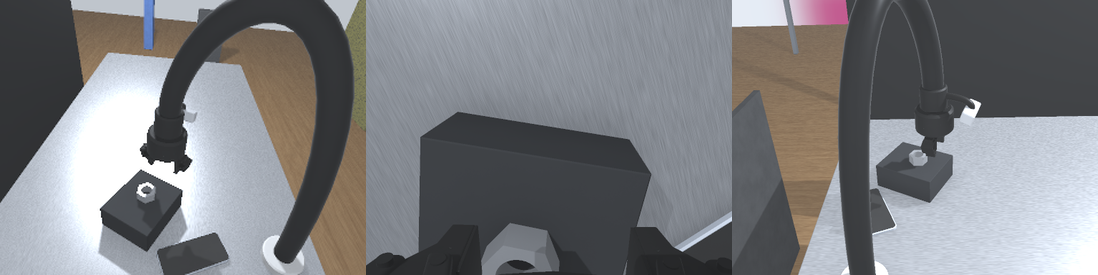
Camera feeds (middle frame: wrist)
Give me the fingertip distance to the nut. 54 millimeters
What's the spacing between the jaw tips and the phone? 179 millimeters
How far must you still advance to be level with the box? 60 millimeters
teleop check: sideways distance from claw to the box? 11 millimeters to the left
